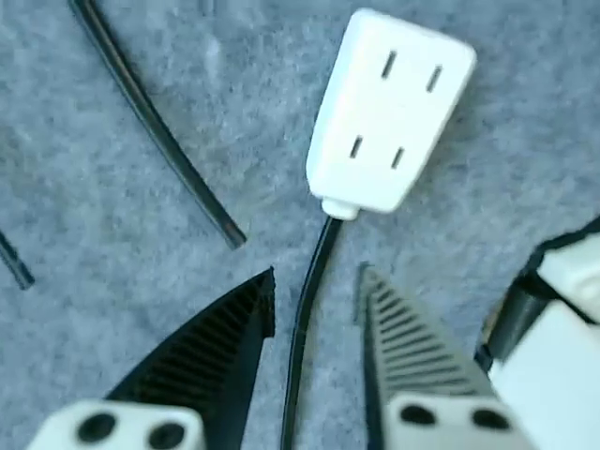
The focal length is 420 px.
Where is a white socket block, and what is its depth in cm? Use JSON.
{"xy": [389, 112], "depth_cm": 10.1}
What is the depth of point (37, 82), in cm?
11.1
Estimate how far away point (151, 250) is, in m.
0.138
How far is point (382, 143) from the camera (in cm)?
10.5
